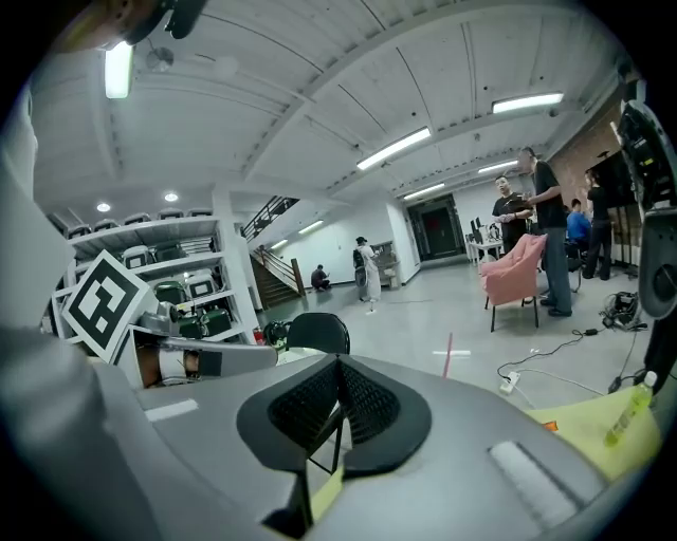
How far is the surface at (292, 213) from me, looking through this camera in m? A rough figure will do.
4.7
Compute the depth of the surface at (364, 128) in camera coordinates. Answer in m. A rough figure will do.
1.8
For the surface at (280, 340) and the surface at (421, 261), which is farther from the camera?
surface at (421, 261)
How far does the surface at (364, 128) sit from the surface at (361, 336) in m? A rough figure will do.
3.0
